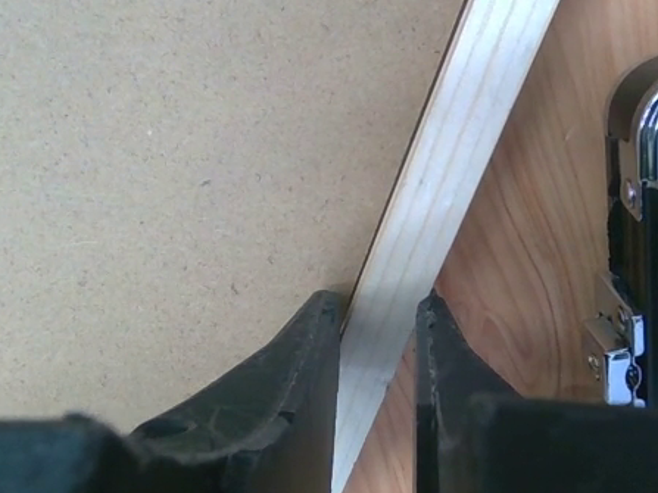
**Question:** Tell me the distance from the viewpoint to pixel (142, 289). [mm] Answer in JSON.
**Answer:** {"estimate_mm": 165}

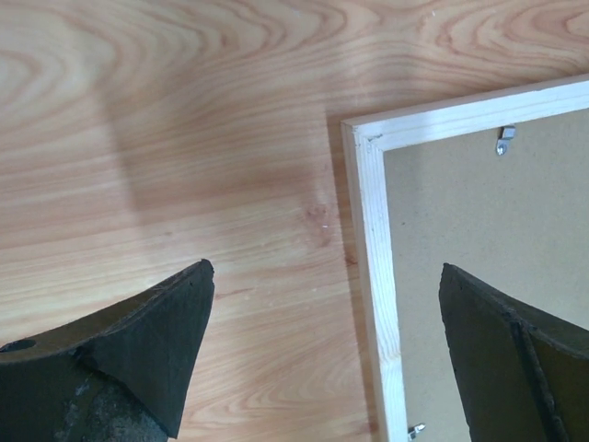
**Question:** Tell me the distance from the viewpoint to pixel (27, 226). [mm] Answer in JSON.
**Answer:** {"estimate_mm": 190}

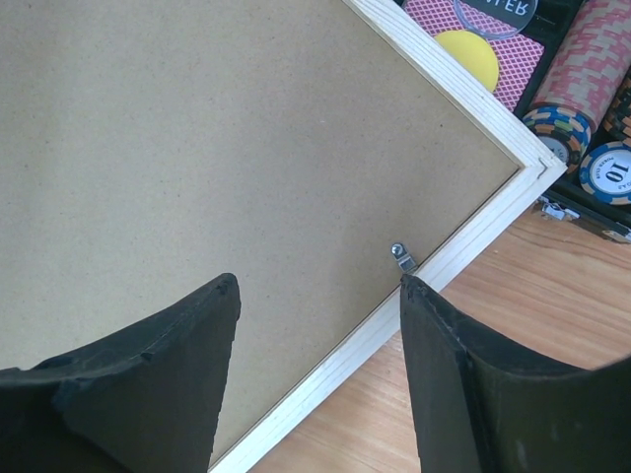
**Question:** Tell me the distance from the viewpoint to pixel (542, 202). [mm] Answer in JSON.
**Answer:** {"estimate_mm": 241}

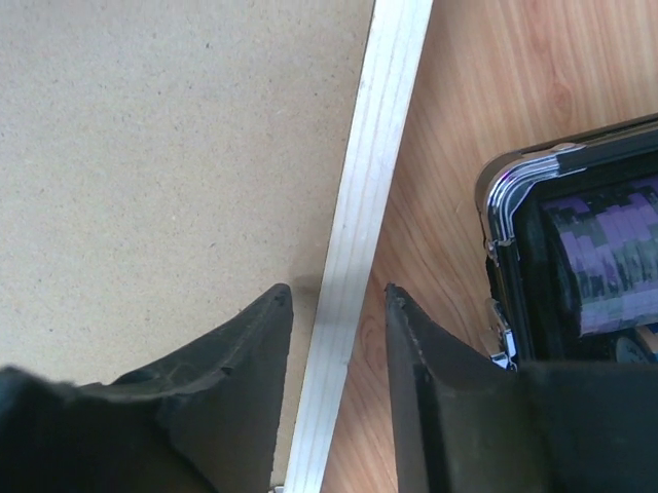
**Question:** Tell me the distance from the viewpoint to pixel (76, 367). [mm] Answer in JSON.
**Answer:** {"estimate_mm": 186}

